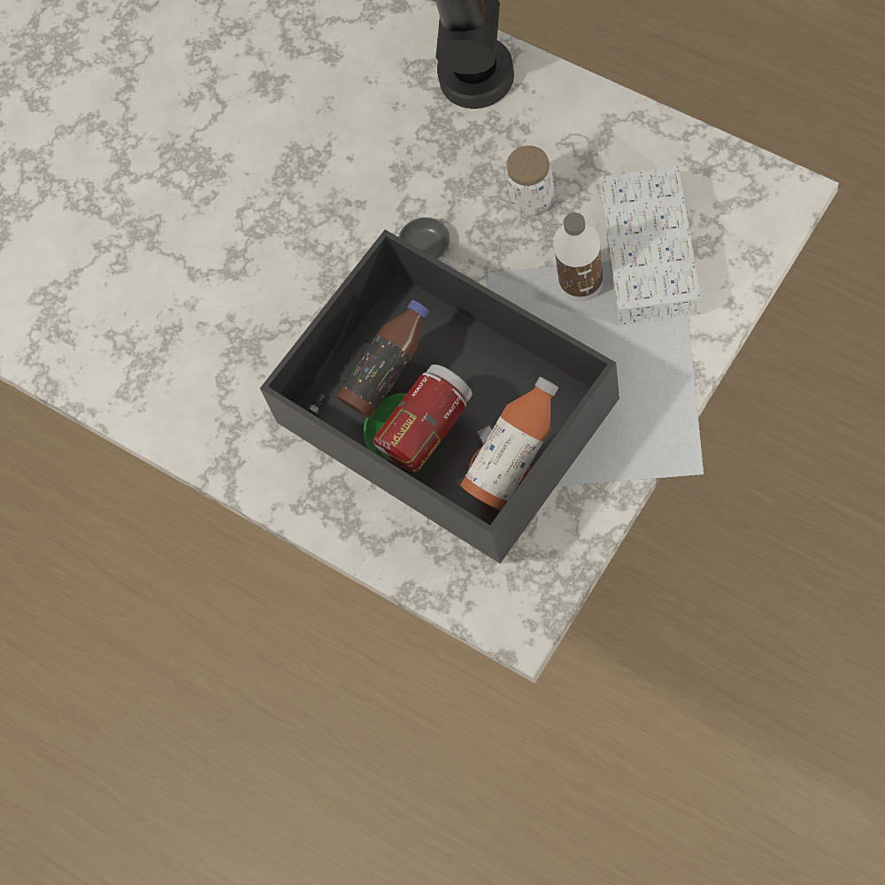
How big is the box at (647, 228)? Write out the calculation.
Real size ≈ 23.1 cm
Opposite edges: (639, 171), (661, 319)
Size in the image = √((661 - 639)² + (319 - 171)²) = 150 px
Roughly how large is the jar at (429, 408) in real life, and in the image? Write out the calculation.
Real size ≈ 15.3 cm
Opposite edges: (390, 462), (455, 375)
Size in the image = √((455 - 390)² + (462 - 375)²) = 109 px
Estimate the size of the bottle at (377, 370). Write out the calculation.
Real size ≈ 18.0 cm
Opposite edges: (352, 409), (421, 305)
Size in the image = √((421 - 352)² + (409 - 305)²) = 125 px
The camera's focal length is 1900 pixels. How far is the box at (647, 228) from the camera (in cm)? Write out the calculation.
Distance from the camera = focal length × real size / size in the image = 1900 × 23.1 / 150 = 292.6 cm
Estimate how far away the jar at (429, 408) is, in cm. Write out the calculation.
Distance from the camera = focal length × real size / size in the image = 1900 × 15.3 / 109 = 266.7 cm
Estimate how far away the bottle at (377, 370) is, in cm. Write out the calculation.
Distance from the camera = focal length × real size / size in the image = 1900 × 18.0 / 125 = 273.6 cm
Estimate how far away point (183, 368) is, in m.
2.829
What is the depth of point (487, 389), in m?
2.750
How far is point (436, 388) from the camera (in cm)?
263.5
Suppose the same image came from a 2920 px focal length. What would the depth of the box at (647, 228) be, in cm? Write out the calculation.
Distance from the camera = focal length × real size / size in the image = 2920 × 23.1 / 150 = 449.7 cm
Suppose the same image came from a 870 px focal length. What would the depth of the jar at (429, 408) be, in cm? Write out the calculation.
Distance from the camera = focal length × real size / size in the image = 870 × 15.3 / 109 = 122.1 cm
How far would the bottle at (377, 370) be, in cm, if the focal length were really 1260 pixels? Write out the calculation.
Distance from the camera = focal length × real size / size in the image = 1260 × 18.0 / 125 = 181.4 cm
